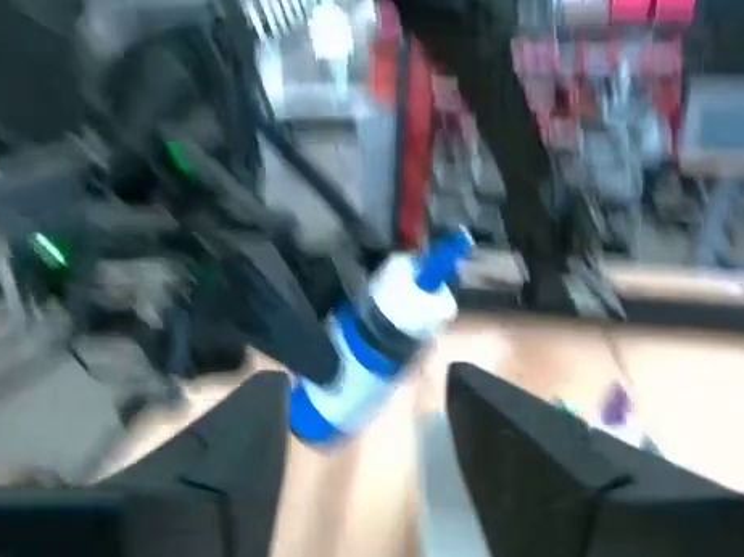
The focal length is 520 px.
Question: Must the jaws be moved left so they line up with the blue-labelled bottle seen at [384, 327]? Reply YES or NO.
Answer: NO

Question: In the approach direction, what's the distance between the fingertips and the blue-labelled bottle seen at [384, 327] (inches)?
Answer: roughly 3.3 inches

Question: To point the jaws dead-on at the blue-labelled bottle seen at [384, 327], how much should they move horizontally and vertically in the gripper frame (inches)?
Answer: right 0.5 inches, down 1.0 inches

